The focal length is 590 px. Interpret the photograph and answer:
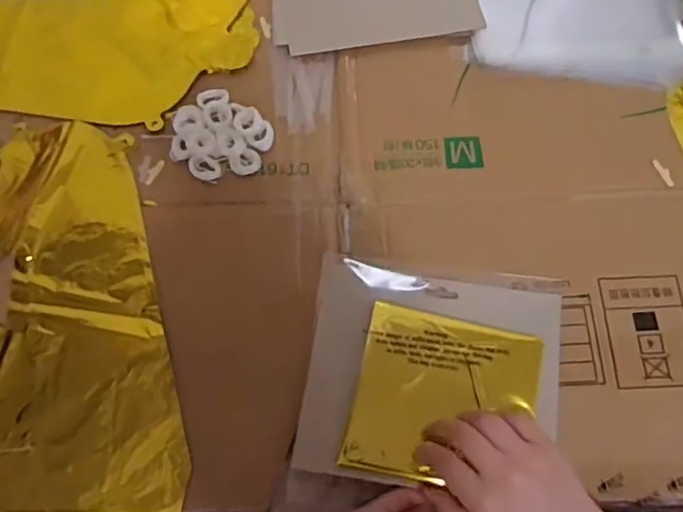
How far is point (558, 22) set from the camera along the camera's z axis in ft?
2.454

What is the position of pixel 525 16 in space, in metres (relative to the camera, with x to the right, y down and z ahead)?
(0.237, -0.309, 0.759)

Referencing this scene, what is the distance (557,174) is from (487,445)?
0.258 meters

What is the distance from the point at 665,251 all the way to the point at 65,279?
19.89 inches

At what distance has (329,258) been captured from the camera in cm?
50.0

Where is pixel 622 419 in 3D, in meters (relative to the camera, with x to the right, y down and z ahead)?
(0.217, 0.126, 0.456)

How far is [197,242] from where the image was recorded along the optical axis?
1.664ft

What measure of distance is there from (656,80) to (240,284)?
0.431 metres

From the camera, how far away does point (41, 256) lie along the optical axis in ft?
1.652

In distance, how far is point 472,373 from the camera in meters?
0.459

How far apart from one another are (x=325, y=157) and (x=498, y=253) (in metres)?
0.176

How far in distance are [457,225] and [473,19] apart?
217mm

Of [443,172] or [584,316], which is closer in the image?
[584,316]

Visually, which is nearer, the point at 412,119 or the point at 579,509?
the point at 579,509

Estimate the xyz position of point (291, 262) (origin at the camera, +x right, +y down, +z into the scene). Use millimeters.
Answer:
(-43, 5, 503)

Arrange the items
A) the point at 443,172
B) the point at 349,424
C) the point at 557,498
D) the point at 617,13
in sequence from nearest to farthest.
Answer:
the point at 557,498 → the point at 349,424 → the point at 443,172 → the point at 617,13

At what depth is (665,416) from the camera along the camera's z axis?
1.501 feet

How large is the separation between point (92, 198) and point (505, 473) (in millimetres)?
403

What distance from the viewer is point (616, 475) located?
1.454 ft

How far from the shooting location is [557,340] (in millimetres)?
473

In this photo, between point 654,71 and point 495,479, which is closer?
point 495,479

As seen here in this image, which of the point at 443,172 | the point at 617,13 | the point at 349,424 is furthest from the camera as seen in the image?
the point at 617,13

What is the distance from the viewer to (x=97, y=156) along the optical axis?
0.534 m
